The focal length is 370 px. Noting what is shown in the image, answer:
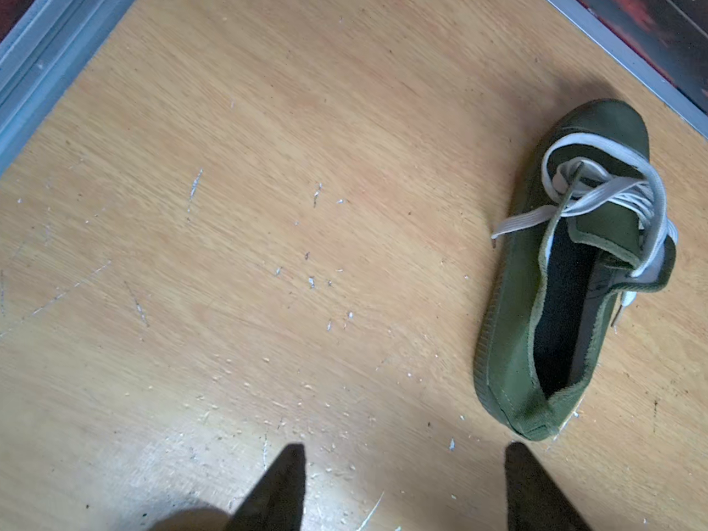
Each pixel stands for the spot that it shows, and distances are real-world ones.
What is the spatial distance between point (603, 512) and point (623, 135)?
1.002 ft

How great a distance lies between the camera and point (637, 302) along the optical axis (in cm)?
31.8

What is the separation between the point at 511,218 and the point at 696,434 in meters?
0.279

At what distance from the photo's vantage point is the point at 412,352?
0.966 ft

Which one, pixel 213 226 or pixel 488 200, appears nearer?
pixel 213 226

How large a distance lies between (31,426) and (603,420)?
43.4 cm

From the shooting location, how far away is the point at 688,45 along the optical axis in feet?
0.907

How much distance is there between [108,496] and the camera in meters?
0.272

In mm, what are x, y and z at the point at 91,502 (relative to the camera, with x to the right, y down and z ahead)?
(-171, 146, 272)

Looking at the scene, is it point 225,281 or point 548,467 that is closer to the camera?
point 225,281

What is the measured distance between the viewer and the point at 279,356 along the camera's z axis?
0.931 ft

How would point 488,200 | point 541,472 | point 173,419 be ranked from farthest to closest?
point 488,200, point 173,419, point 541,472

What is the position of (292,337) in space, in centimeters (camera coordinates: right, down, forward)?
(-4.4, 5.0, 28.5)

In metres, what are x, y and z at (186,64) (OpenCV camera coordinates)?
(-0.120, -0.138, 0.278)

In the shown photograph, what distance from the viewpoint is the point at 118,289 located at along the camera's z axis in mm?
273

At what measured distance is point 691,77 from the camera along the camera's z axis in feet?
0.973

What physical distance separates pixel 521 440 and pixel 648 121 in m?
0.305

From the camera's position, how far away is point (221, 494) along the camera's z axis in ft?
0.919

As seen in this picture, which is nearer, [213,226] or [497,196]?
[213,226]

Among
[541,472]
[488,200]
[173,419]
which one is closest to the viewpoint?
[541,472]

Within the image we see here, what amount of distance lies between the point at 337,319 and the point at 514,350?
0.426 feet

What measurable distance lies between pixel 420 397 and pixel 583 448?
158 mm

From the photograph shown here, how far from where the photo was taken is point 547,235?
0.733ft
